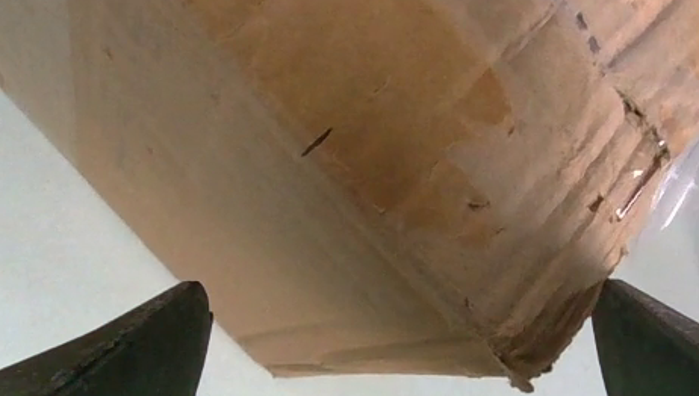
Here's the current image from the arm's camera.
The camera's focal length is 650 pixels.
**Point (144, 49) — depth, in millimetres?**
146 millimetres

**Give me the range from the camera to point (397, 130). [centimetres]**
12.2 centimetres

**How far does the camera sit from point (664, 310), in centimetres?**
11.8 centimetres

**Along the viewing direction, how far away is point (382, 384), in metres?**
0.328 metres

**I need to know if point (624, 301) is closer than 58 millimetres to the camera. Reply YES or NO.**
NO

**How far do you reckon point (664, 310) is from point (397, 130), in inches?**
2.4 inches

